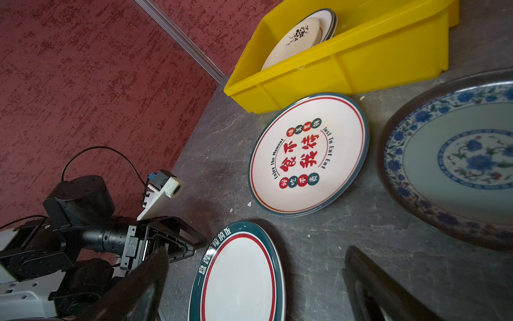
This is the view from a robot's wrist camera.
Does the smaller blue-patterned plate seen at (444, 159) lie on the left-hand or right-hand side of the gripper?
Hmm, right.
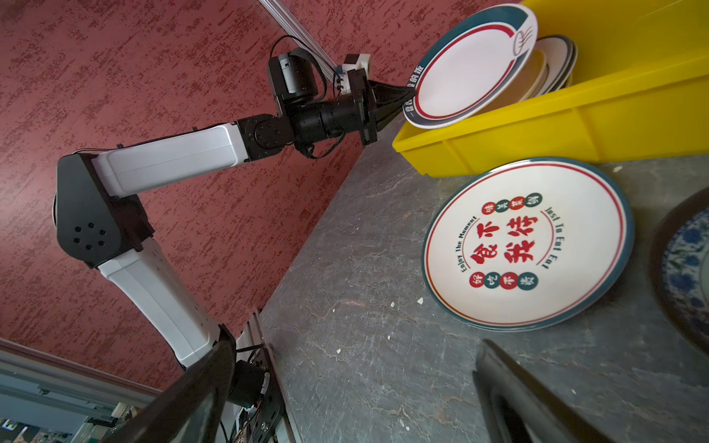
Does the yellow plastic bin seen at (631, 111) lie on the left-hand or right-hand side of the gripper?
Hmm, right.
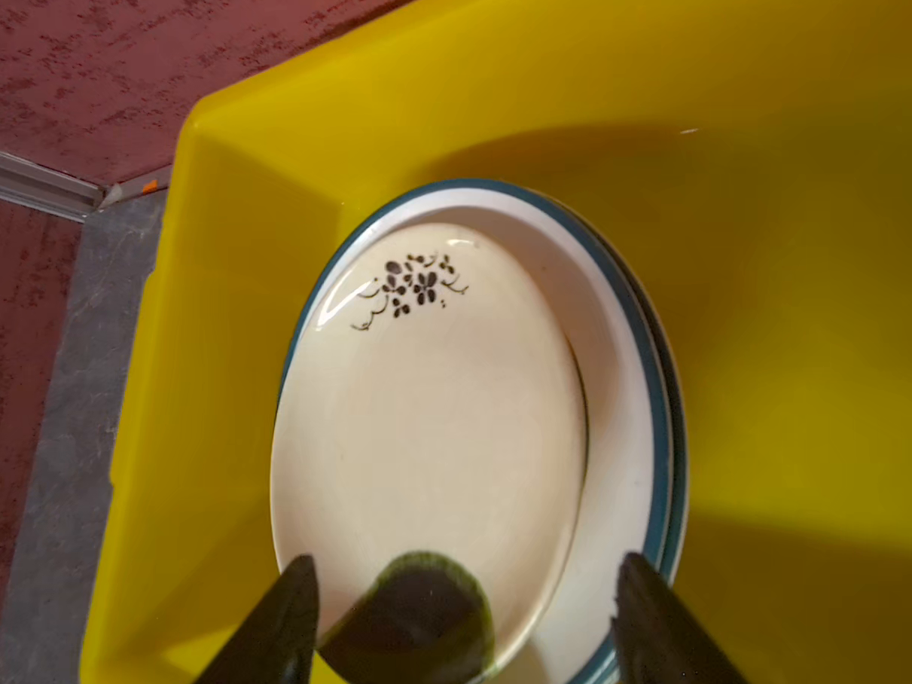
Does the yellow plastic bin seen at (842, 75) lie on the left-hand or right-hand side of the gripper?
Hmm, right.
